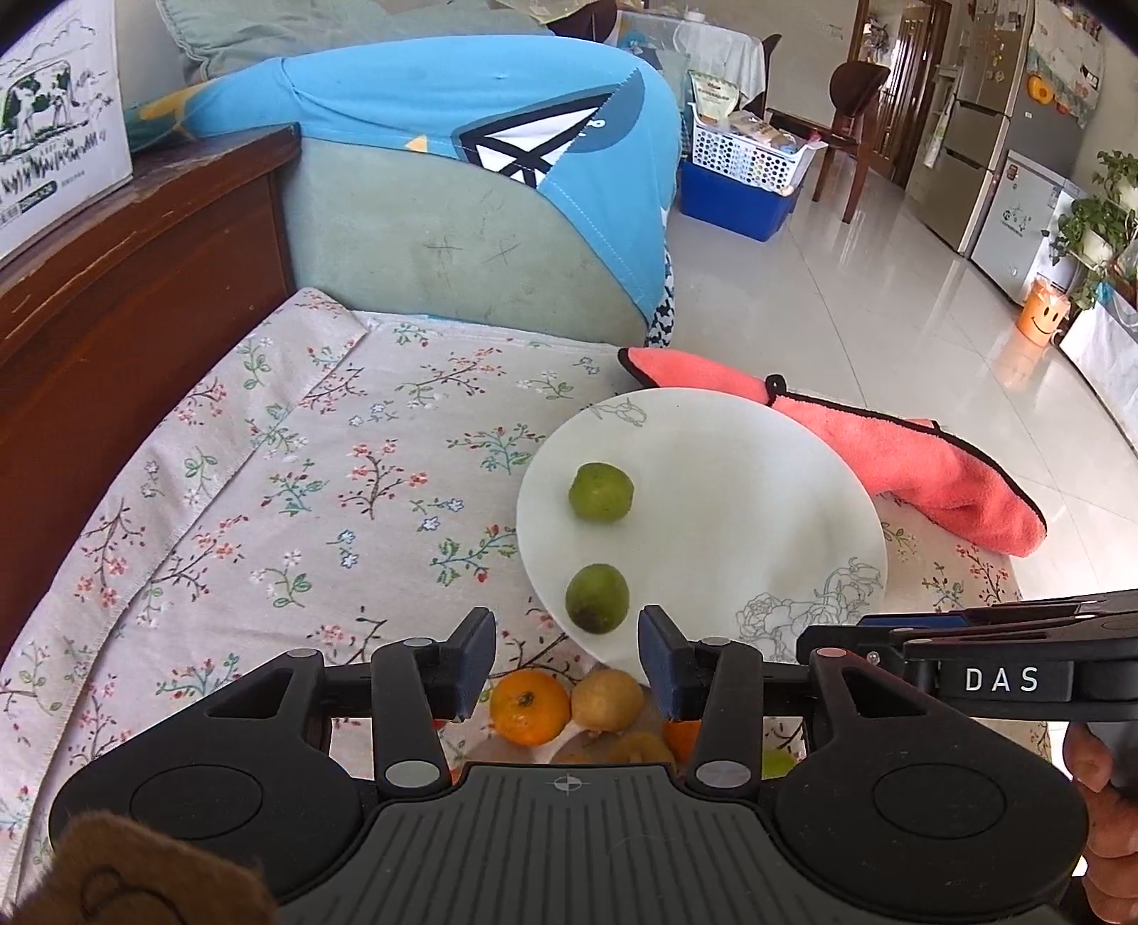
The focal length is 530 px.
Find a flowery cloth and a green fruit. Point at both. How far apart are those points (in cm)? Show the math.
Flowery cloth: pixel (381, 451), depth: about 31.0 cm
Green fruit: pixel (598, 589), depth: about 23.1 cm
Offset across the image: about 14.4 cm
Depth offset = 31.0 - 23.1 = 7.9 cm
Distance = sqrt(offset across the image^2 + depth offset^2) = sqrt(14.4^2 + 7.9^2) = 16.4 cm
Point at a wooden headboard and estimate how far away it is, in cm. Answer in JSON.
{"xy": [171, 245], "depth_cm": 23.7}
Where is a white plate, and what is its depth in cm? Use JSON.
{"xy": [748, 531], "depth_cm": 28.1}
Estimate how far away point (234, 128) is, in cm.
30.1
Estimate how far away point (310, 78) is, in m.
0.278
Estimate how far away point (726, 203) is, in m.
1.518
